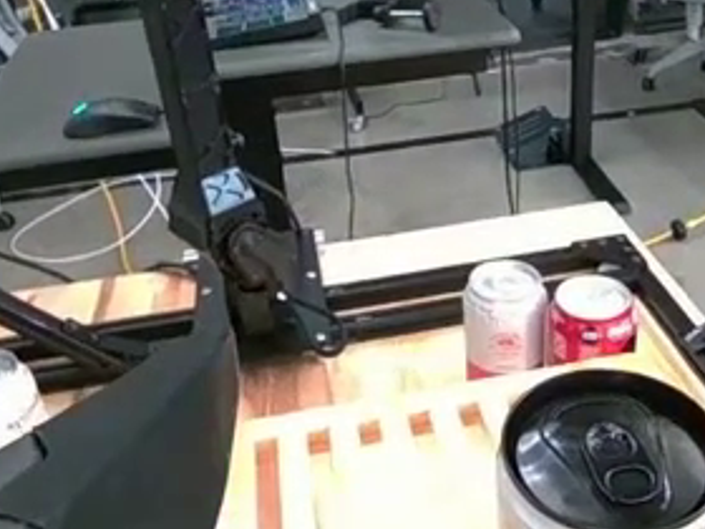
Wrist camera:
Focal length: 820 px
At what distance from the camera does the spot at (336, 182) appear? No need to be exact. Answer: approx. 301 cm
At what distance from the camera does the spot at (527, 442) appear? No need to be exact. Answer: approx. 21 cm
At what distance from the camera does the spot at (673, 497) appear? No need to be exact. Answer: approx. 19 cm
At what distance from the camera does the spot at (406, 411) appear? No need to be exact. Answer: approx. 45 cm
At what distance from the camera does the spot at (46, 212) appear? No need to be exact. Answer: approx. 305 cm
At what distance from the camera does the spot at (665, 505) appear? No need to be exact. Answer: approx. 19 cm
